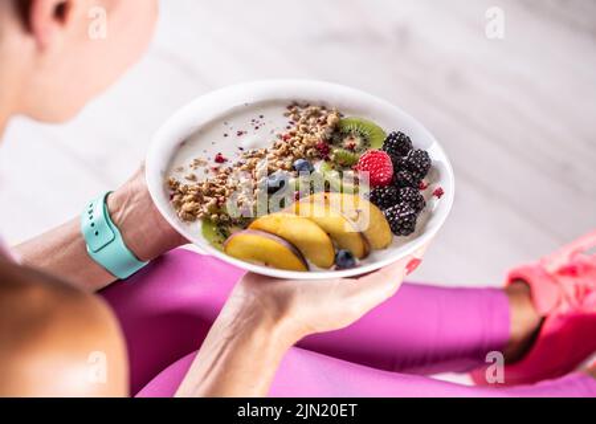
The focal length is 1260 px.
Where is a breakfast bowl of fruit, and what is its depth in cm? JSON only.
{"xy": [299, 178], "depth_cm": 85.3}
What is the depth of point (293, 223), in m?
0.807
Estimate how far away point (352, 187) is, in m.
0.852
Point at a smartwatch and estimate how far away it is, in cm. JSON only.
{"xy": [107, 240], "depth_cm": 87.2}
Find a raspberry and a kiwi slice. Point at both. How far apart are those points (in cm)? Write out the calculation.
Raspberry: at (376, 167), depth ~ 84.6 cm
Kiwi slice: at (358, 135), depth ~ 88.6 cm
Difference across the image ~ 2.6 cm
Depth difference = 88.6 - 84.6 = 4.0 cm
Distance = sqrt(difference across the image**2 + depth difference**2) = sqrt(2.6**2 + 4.0**2) = 4.8 cm
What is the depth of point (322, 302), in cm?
79.8
